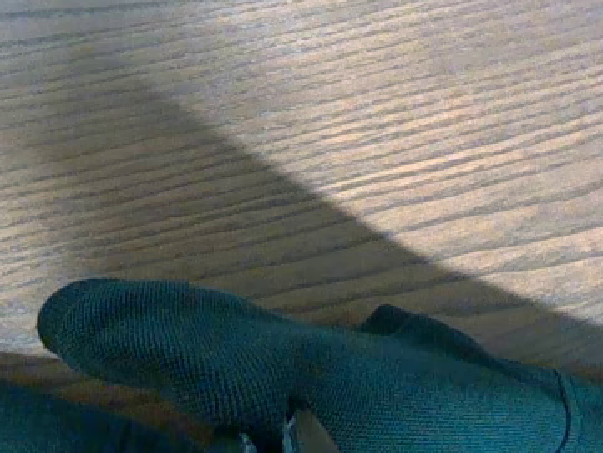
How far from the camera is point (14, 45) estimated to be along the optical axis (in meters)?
0.23

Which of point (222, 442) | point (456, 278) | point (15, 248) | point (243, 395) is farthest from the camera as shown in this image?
point (456, 278)

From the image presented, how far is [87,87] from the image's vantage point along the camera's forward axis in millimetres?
237

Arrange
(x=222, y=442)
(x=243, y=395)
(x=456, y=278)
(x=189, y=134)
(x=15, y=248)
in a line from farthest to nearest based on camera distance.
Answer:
(x=456, y=278) → (x=189, y=134) → (x=15, y=248) → (x=243, y=395) → (x=222, y=442)

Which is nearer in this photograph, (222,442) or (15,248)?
(222,442)

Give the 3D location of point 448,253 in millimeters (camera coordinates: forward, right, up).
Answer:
(268, 71, -13)

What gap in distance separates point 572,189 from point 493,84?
68mm

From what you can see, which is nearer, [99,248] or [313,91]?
[99,248]

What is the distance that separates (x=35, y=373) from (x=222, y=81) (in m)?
0.15

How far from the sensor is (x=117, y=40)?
243mm

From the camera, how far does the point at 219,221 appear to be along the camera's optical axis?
0.24 metres

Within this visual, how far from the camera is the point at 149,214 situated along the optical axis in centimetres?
23.6

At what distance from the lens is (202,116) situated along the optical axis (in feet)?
0.81

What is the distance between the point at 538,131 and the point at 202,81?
175 mm

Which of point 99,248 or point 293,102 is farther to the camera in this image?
point 293,102

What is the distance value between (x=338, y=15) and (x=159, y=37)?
8.9 cm

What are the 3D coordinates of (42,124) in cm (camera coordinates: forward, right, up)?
(23.0, -11.3, 4.4)

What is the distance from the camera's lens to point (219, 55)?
0.25 meters

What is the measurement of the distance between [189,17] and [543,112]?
18.8cm

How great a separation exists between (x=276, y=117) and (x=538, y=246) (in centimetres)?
14.7

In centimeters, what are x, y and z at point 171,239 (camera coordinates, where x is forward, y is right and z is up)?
(23.6, -5.8, -0.6)

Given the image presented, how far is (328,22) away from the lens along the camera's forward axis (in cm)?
27.0

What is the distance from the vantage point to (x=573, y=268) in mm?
283
